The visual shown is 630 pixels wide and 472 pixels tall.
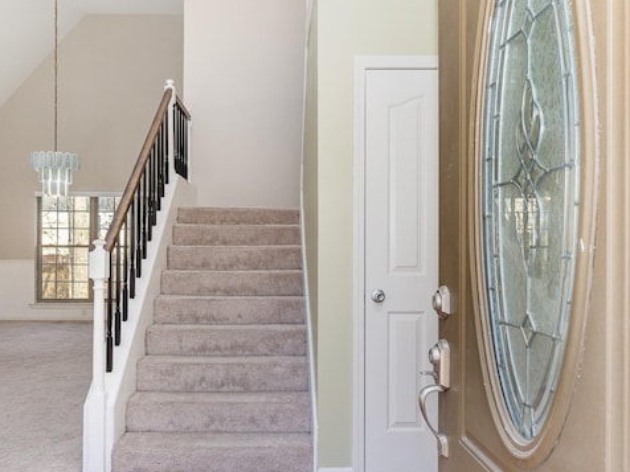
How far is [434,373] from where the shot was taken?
124cm

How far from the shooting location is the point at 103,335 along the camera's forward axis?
3057 mm

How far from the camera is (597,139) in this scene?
25.8 inches

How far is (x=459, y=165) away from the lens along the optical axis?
1140 mm

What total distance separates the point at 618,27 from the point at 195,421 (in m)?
3.05

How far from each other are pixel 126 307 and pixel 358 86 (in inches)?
70.8

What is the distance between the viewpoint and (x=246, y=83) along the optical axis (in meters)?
6.08

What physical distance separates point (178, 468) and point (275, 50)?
14.2ft

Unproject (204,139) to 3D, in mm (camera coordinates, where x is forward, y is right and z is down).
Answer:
(6078, -1114, -973)

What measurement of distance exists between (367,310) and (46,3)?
22.1ft

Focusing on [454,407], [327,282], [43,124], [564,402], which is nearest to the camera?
[564,402]

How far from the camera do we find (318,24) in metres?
3.09

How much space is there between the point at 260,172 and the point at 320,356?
3375 mm

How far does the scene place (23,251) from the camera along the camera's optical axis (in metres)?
8.69

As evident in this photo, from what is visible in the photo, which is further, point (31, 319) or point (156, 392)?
point (31, 319)

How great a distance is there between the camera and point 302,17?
6171 millimetres

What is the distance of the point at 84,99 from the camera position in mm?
8626

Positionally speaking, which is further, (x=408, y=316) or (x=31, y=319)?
(x=31, y=319)

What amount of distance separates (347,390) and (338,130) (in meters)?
1.31

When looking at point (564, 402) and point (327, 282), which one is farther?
point (327, 282)

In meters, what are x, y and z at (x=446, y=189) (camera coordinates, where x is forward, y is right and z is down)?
(1.24, 0.26, -0.09)

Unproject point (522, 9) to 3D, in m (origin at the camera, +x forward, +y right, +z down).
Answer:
(0.87, 0.29, -0.32)

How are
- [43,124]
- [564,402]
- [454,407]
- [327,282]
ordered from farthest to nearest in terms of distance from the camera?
1. [43,124]
2. [327,282]
3. [454,407]
4. [564,402]
